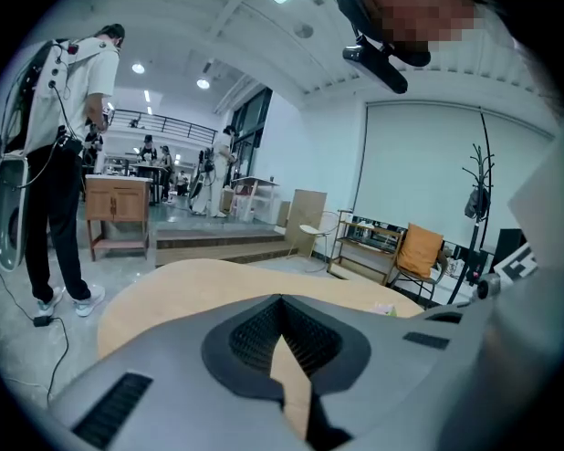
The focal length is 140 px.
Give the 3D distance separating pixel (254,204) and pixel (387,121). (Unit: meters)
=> 2.54
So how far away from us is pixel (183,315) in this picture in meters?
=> 0.24
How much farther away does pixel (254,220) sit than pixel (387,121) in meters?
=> 1.16
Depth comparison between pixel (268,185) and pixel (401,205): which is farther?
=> pixel (268,185)
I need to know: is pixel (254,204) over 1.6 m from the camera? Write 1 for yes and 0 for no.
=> 1
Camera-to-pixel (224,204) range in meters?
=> 2.92
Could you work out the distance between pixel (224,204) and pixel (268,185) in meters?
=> 1.07
